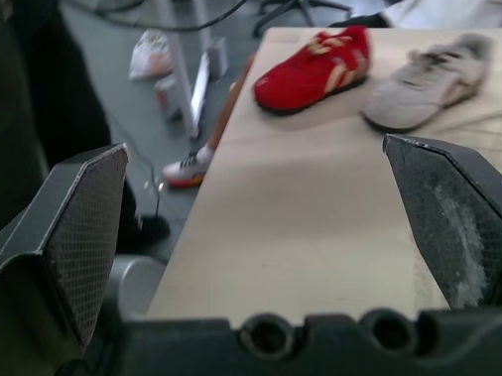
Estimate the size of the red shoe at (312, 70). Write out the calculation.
Real size: about 15.2 cm
Edges: (255, 96), (369, 45)
Size in pixels = sqrt((369 - 255)^2 + (96 - 45)^2) = 125 px
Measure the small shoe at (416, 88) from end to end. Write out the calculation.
Real size: about 15.7 cm
Edges: (365, 118), (491, 46)
Size in pixels = sqrt((491 - 365)^2 + (118 - 46)^2) = 145 px
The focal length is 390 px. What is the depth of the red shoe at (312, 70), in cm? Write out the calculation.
Depth = focal length * real size / size in pixels = 390 * 15.2 / 125 = 47.4 cm
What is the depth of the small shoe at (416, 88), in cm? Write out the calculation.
Depth = focal length * real size / size in pixels = 390 * 15.7 / 145 = 42.2 cm
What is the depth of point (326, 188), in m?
0.366
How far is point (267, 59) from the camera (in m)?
0.576
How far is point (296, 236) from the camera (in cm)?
32.7
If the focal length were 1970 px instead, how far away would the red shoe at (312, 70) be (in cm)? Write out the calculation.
Depth = focal length * real size / size in pixels = 1970 * 15.2 / 125 = 239.6 cm
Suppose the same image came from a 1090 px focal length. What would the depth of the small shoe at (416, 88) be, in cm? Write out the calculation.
Depth = focal length * real size / size in pixels = 1090 * 15.7 / 145 = 118.0 cm
